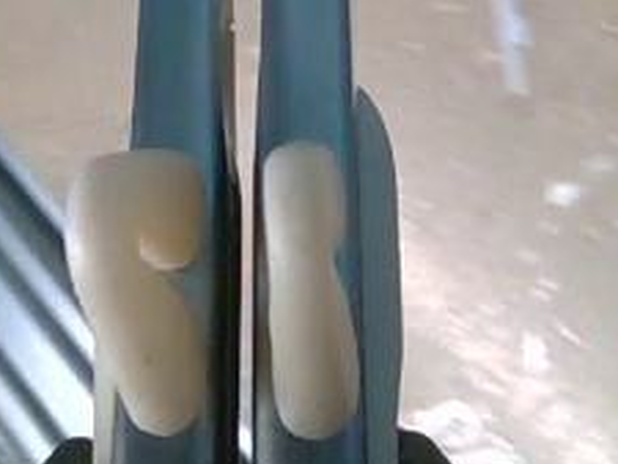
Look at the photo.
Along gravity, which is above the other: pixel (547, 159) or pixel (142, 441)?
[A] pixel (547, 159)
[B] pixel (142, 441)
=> B
